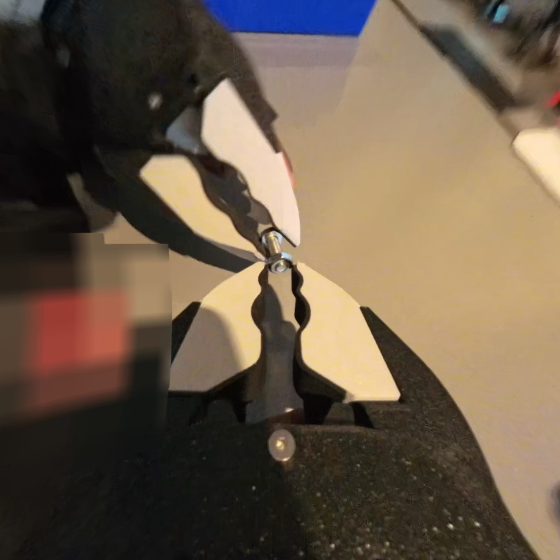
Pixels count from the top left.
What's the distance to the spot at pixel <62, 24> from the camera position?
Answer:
10.2cm
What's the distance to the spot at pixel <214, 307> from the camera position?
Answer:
9.0cm
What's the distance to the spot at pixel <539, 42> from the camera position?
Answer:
313.6cm
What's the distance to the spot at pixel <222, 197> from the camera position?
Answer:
21.9cm
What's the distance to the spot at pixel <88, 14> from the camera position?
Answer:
10.1cm
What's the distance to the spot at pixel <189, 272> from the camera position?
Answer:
18.5cm
